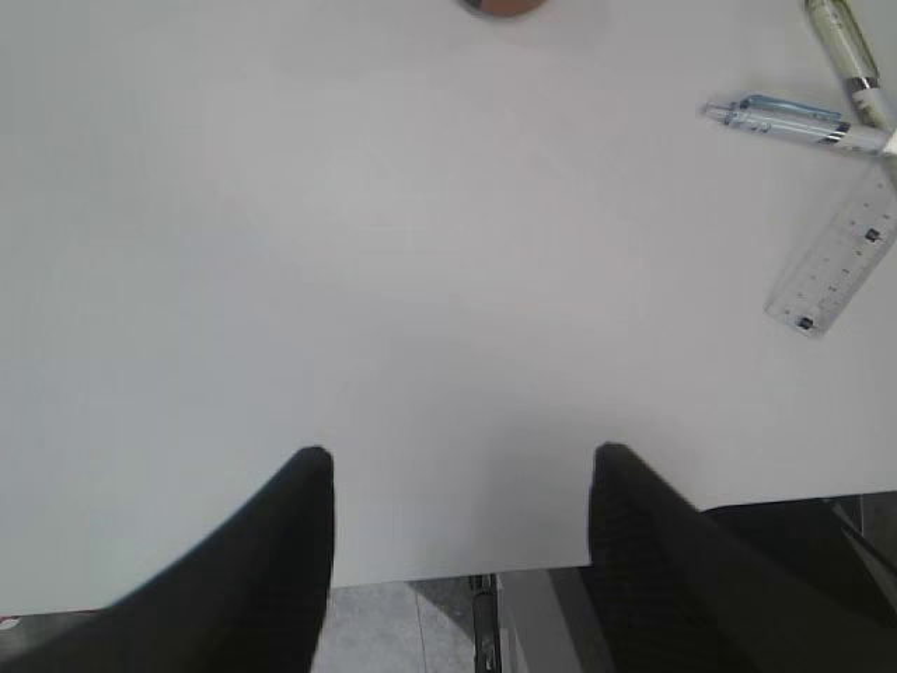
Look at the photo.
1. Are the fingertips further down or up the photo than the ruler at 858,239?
Down.
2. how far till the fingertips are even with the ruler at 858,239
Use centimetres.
22.5 centimetres.
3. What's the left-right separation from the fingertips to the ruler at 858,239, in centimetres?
19.2 centimetres to the right.
